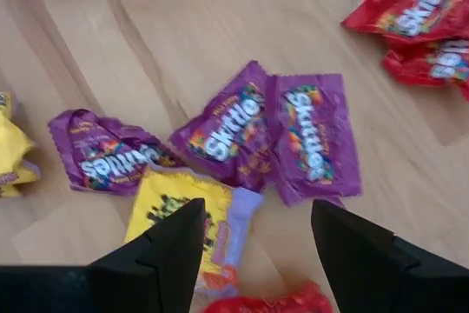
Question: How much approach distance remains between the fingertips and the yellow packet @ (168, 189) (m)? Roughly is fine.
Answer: Roughly 0.05 m

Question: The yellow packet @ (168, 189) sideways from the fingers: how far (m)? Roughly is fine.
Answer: Left by 0.05 m

